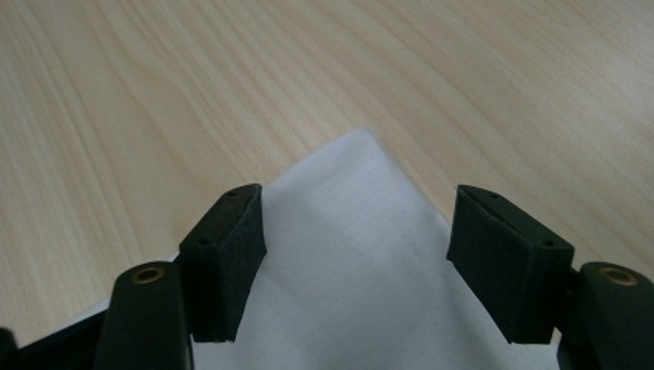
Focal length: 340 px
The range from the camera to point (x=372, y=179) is 13.1 cm.
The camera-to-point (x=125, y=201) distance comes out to 13.4 cm.
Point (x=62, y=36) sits 16.5 cm from the camera.
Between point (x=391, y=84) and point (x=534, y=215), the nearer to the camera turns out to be point (x=534, y=215).
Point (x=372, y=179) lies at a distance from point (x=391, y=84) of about 4.6 cm.
